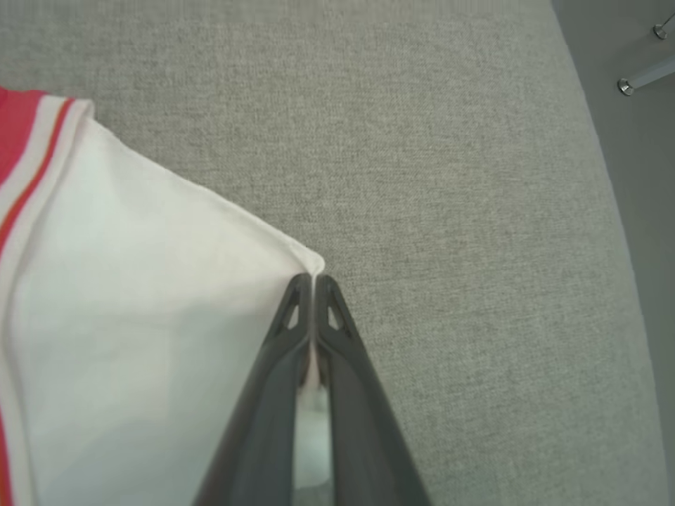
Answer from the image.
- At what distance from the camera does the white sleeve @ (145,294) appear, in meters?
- Its depth is about 0.099 meters.
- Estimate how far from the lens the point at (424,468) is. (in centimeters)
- Somewhere near 12.0 centimeters.
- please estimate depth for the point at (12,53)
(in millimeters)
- Roughly 99 millimeters from the viewpoint.
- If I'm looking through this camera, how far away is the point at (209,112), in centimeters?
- It's 11.5 centimeters away.
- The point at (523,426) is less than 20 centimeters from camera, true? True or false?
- true
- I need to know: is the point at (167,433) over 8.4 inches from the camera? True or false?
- false
